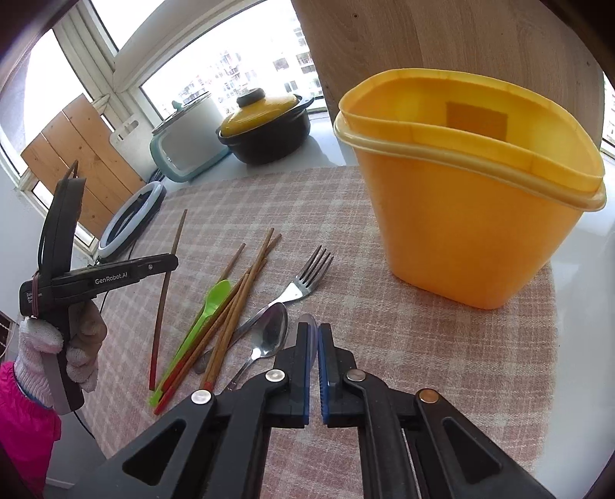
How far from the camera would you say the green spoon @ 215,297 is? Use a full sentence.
Relative to the camera, the green spoon @ 215,297 sits at a depth of 9.4 in.
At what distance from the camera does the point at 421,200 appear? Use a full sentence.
Looking through the camera, the point at 421,200 is about 3.8 in away.
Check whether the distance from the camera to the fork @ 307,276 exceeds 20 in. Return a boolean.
false
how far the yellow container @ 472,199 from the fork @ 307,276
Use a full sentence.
In the real scene, the yellow container @ 472,199 and the fork @ 307,276 are separated by 6.5 in, point to point.
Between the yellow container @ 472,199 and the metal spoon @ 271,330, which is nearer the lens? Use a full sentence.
Measured from the camera, the closer of the metal spoon @ 271,330 and the yellow container @ 472,199 is the yellow container.
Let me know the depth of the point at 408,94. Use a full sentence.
The camera depth at the point at 408,94 is 5.0 in.
